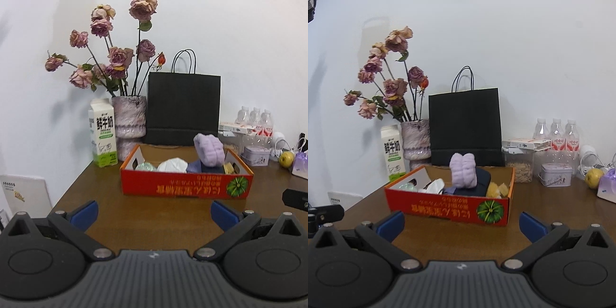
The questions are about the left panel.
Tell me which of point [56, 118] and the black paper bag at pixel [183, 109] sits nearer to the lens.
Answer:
The black paper bag at pixel [183, 109].
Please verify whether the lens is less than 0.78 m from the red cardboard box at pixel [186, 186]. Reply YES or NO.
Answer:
YES.
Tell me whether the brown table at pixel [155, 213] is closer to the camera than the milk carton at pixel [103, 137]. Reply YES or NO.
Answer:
YES.
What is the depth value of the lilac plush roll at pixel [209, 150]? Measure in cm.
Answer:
39.9 cm.
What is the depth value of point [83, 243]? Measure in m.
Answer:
0.063 m.
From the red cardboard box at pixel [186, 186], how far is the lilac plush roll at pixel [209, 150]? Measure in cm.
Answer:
9.9 cm.
